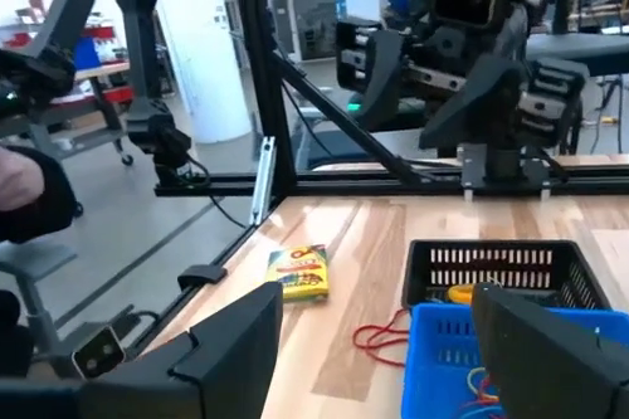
how far from the yellow crayon box @ [297, 264] are the gripper tips right now
Reply in plain English. Roughly 15.4 inches.
Work out how far left or right the blue basket @ [443, 357] is from the claw. Reply in plain English. Probably 3.0 inches right.
My fingers vs the black basket @ [541, 268]: how far apart, left to right? Reply in plain English. Probably 7.5 inches right.
Advance the TCP 5 inches along its approach direction: would it remain short of the blue basket @ [443, 357]? yes
For the gripper to line up with the blue basket @ [443, 357], what vertical move in the gripper's frame is needed? Reply in plain English. You need 6.4 inches down.
